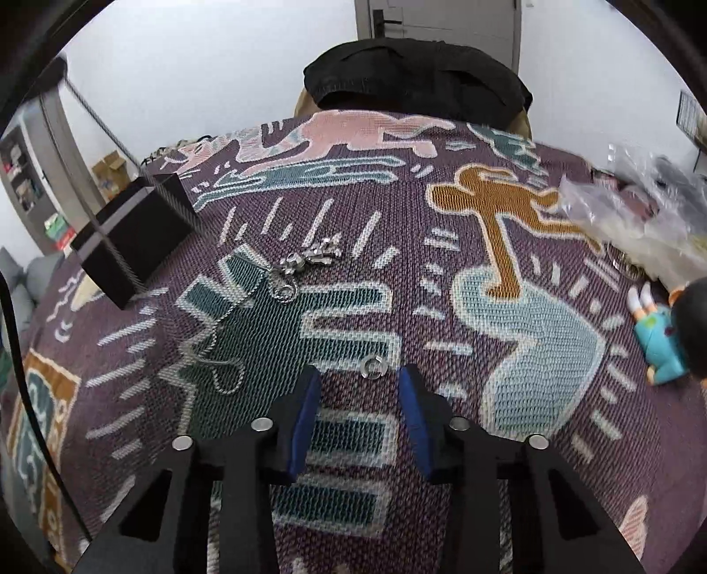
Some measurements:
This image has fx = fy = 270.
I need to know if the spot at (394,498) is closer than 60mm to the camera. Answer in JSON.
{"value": false}

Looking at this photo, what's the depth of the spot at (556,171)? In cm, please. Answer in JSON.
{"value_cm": 25.0}

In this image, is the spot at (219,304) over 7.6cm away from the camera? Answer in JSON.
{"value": true}

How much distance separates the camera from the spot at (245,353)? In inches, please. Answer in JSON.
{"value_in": 5.5}

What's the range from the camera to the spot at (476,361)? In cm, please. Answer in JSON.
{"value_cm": 12.6}

